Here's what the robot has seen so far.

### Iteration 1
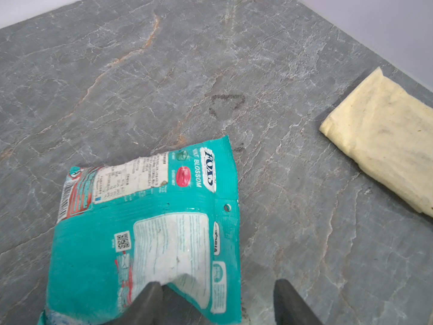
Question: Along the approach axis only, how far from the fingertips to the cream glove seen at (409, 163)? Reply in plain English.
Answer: I'd say 13.0 cm.

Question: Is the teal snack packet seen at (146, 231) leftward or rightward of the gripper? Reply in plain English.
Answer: I'd say left.


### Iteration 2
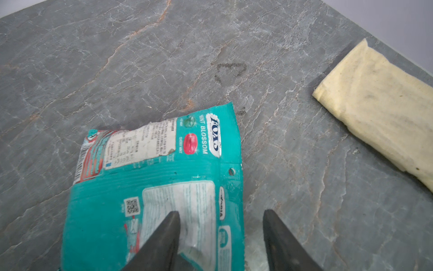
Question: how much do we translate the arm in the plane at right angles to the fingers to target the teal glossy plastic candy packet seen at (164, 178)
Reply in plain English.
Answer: The offset is 3.8 cm to the left and 1.2 cm up.


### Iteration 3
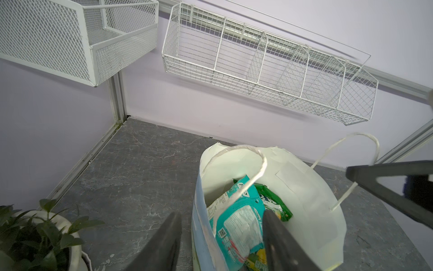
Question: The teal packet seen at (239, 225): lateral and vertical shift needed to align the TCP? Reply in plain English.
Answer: You'd go 3.5 cm to the right and 15.5 cm down.

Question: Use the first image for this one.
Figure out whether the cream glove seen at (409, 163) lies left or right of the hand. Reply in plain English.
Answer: The cream glove seen at (409, 163)? right.


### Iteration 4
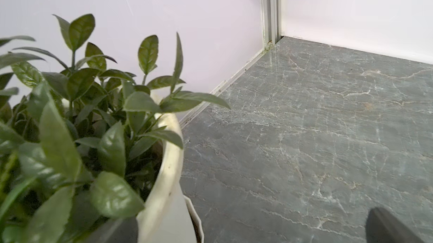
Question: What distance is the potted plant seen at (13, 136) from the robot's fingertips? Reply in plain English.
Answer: Approximately 10.0 cm.

